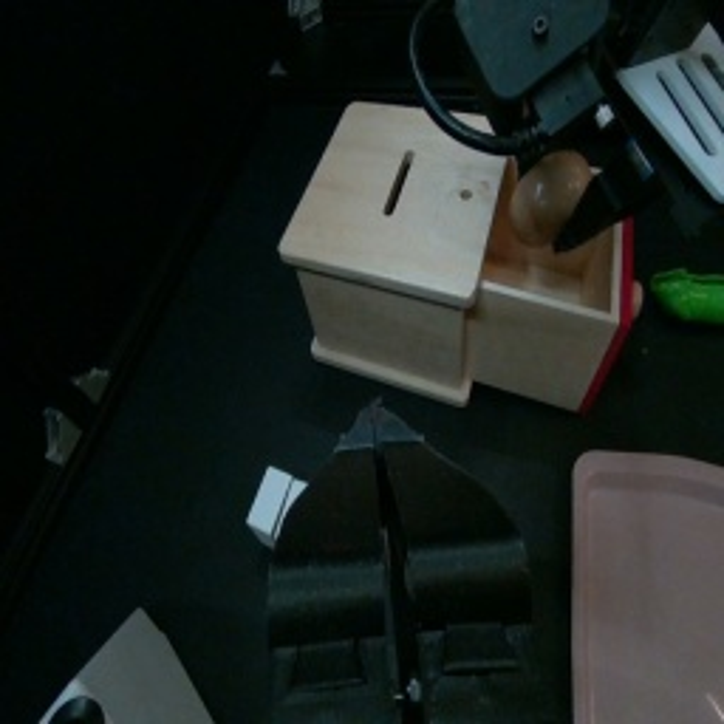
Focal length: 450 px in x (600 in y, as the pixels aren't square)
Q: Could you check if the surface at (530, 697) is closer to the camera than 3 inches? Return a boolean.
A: True
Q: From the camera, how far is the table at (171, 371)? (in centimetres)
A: 50.4 centimetres.
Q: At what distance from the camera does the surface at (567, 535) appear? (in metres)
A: 0.364 metres.
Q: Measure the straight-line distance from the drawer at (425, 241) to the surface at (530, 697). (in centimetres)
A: 31.6 centimetres.
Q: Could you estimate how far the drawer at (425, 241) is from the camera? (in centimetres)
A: 35.2 centimetres.
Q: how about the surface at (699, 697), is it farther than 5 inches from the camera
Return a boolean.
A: True
